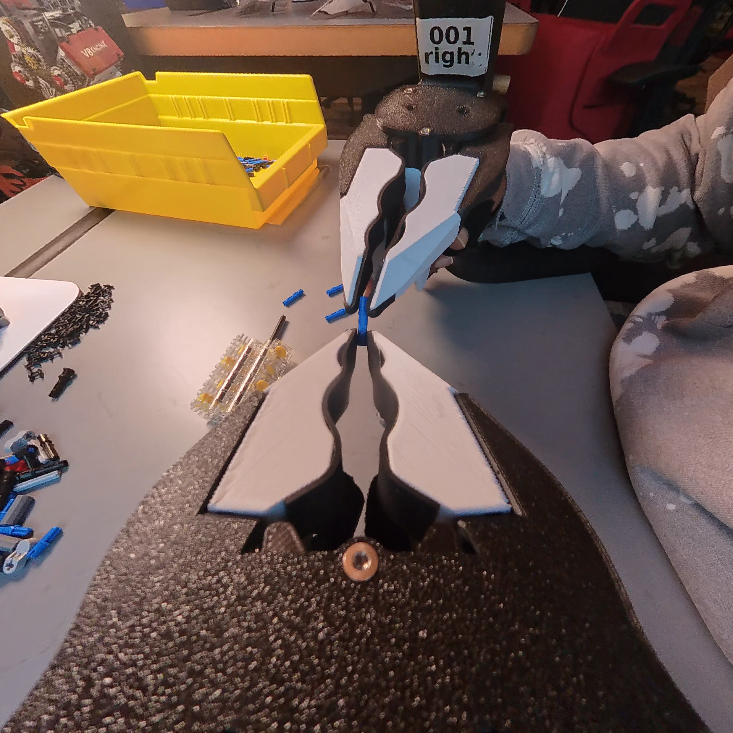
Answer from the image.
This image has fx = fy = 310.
Between the spot at 345,467 and the small blue pin at 362,317, the distance is 10.4 cm.
Between the spot at 99,661 and the spot at 333,486, the distance is 4.3 cm.
Between the spot at 504,730 and the spot at 110,238, the distance is 51.0 cm.
Between the spot at 346,230 and the spot at 363,314, the distance is 4.8 cm.
Seen from the camera, the spot at 363,314 lies at a depth of 14.7 cm.
Of the two, the spot at 333,486 and the small blue pin at 362,317, the farther is the small blue pin at 362,317.
